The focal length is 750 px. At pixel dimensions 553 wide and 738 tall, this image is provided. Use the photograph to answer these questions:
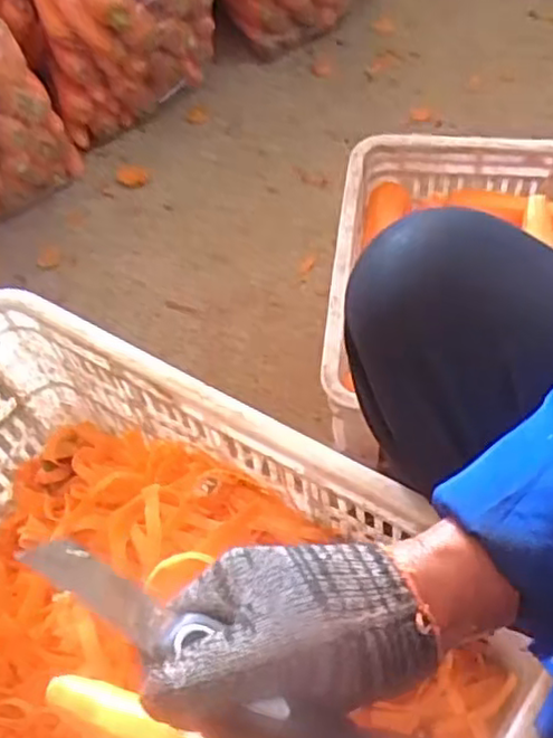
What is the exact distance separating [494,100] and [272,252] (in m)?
0.47

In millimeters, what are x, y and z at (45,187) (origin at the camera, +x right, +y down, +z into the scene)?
(-353, -262, 1256)

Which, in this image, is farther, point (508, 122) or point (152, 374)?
point (508, 122)

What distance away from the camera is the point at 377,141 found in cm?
86.7

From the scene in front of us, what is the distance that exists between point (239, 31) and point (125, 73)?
0.836 feet

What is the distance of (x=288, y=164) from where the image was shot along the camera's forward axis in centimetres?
129.5

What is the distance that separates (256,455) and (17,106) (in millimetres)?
771

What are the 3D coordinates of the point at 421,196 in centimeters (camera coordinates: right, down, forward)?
(17.0, -18.8, 90.6)

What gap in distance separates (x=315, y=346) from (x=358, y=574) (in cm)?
75.5

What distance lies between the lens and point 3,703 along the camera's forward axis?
691 mm

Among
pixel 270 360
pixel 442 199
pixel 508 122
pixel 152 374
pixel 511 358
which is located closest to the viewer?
pixel 511 358

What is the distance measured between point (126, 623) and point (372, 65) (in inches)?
51.25

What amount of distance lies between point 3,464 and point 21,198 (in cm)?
56.2

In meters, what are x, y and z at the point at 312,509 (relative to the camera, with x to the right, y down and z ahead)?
(0.033, 0.130, 0.660)

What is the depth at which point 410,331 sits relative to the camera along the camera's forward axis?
0.43m

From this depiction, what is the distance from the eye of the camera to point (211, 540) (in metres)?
0.65

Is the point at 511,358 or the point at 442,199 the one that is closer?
the point at 511,358

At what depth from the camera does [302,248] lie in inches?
46.12

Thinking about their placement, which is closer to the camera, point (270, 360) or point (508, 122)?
point (270, 360)

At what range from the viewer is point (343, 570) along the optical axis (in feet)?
0.98

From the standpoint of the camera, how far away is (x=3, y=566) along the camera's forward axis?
824 millimetres

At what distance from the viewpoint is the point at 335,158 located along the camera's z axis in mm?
1279

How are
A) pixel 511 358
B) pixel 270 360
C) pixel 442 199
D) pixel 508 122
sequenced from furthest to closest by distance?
pixel 508 122
pixel 270 360
pixel 442 199
pixel 511 358
